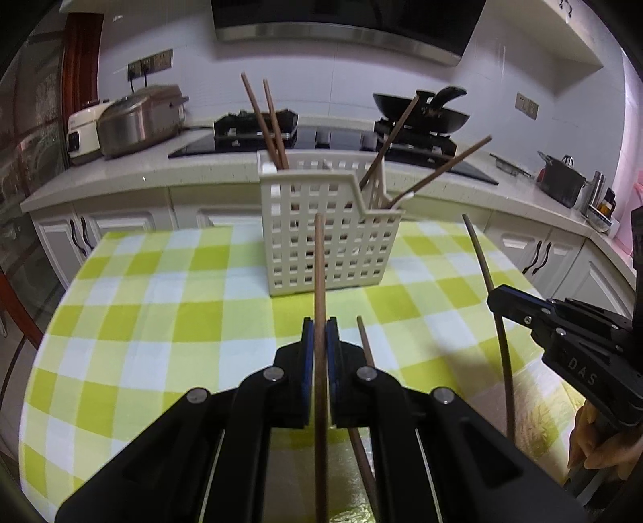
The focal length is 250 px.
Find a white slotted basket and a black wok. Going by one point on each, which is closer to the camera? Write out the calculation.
White slotted basket: at (320, 180), depth ≈ 20.4 cm
Black wok: at (427, 117), depth ≈ 50.8 cm
Depths: 20.4 < 50.8
Answer: white slotted basket
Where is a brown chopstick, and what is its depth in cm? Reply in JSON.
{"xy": [275, 126], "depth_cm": 23.6}
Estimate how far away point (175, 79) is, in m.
0.677
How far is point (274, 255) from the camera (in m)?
0.246
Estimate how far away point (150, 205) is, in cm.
45.4
